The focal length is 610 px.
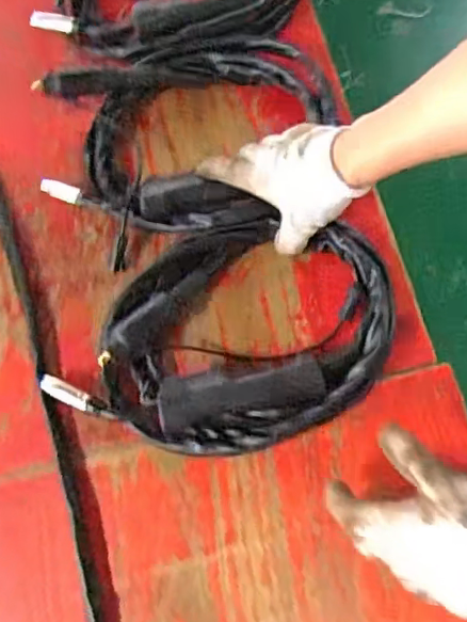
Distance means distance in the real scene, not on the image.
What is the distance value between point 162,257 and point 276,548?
0.297 metres

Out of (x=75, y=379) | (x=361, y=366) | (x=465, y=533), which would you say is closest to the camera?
(x=465, y=533)

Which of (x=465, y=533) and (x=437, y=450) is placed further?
(x=437, y=450)

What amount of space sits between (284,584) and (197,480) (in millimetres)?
119

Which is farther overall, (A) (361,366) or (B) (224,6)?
(B) (224,6)

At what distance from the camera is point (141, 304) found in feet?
2.004

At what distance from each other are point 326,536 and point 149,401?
8.07 inches

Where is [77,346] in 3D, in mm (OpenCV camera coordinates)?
(-161, 35, 645)

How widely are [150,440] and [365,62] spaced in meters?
1.478

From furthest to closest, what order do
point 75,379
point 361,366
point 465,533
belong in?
point 75,379 > point 361,366 > point 465,533

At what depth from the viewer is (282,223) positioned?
60.0 cm

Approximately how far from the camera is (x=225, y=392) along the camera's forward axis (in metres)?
0.581

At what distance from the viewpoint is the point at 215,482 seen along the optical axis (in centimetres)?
59.5

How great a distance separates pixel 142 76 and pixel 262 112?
142mm

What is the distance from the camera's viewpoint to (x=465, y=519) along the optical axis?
0.420 metres

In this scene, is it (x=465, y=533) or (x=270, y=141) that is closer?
(x=465, y=533)

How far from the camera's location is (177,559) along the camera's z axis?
0.577m

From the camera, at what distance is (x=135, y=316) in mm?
602

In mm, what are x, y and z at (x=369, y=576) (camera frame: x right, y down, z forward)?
(121, 234, 553)

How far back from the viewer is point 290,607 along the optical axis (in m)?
0.554

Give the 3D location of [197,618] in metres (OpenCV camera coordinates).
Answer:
(-0.030, 0.268, 0.558)

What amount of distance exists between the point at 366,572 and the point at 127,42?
24.17 inches

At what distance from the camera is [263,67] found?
0.674 m
